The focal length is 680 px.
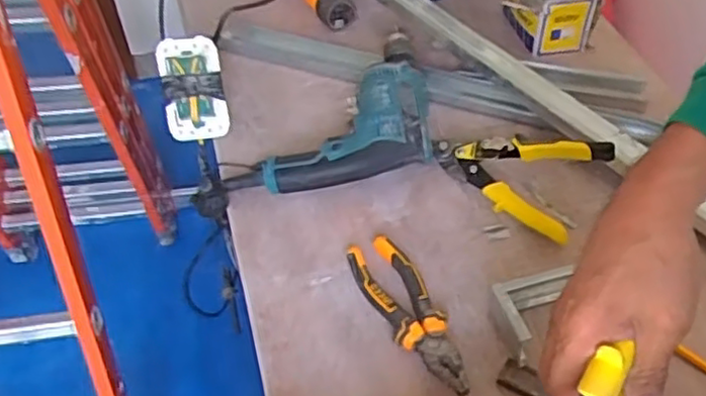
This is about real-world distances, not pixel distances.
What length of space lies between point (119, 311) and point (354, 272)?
1003 mm

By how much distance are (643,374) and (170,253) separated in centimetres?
131.9

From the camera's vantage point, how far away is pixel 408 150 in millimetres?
739

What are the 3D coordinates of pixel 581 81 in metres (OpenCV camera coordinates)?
(0.303, -0.156, 0.890)

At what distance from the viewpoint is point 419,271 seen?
0.675 metres

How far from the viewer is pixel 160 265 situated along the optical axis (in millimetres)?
1563

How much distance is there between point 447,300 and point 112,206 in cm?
102.8

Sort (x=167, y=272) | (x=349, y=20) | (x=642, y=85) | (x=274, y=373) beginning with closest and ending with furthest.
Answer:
(x=274, y=373)
(x=642, y=85)
(x=349, y=20)
(x=167, y=272)

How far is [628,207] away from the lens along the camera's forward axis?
0.389 m

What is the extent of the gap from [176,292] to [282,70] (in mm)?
802

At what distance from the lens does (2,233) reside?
1.476 m

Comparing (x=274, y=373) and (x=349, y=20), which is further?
(x=349, y=20)

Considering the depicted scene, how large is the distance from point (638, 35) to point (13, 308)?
1652 mm

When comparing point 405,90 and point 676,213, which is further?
point 405,90

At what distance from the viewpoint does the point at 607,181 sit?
0.769m

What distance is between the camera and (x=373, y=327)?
629 millimetres

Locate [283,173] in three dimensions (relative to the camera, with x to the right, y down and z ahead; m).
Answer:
(-0.069, -0.025, 0.735)

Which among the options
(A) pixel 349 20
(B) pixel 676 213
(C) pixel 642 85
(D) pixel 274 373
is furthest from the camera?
(A) pixel 349 20

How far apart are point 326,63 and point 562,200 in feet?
1.219

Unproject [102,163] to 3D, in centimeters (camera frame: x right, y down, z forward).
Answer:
(-51.0, -6.7, 152.0)

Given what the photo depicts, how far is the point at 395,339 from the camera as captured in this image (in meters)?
0.605

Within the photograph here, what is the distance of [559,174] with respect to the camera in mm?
779

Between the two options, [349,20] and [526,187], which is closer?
[526,187]
